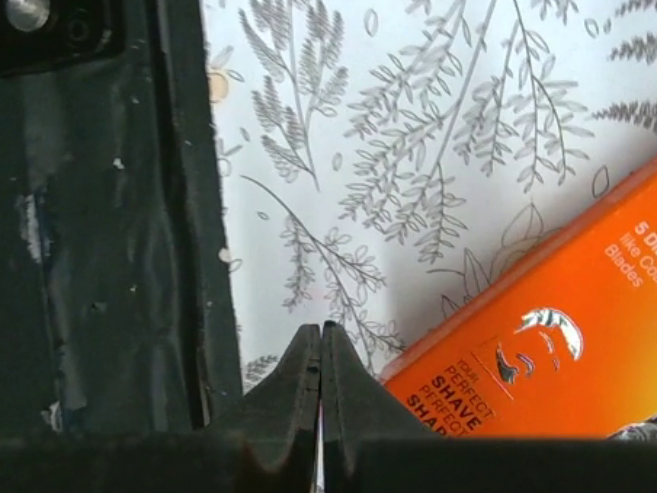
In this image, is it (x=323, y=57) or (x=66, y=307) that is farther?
(x=66, y=307)

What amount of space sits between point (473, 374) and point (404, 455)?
0.465 ft

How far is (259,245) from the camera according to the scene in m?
0.210

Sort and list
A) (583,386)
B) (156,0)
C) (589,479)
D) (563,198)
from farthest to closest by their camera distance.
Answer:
(156,0) → (563,198) → (583,386) → (589,479)

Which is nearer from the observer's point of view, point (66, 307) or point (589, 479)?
point (589, 479)

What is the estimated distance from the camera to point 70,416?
0.798 feet

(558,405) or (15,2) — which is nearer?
(558,405)

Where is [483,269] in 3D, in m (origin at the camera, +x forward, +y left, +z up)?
(0.187, -0.051, -0.008)

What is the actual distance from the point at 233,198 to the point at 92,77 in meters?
0.079

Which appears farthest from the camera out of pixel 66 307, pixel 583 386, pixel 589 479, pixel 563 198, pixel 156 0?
pixel 66 307

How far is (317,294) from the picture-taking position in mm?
205

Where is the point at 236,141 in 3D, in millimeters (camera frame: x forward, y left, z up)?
(210, 34, 38)

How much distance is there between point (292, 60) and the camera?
20.1cm

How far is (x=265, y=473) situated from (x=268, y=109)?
178mm

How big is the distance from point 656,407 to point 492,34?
0.120 meters

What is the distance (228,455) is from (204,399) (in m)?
0.202

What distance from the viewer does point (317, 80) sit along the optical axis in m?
0.199

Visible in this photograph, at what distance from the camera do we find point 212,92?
211mm

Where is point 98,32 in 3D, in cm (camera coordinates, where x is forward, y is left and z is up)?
(22.0, 8.8, 8.2)

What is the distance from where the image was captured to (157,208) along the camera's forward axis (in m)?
0.226

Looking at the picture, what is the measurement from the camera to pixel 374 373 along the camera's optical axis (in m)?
0.201

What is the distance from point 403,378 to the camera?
172 millimetres

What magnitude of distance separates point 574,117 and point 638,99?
1.8 cm
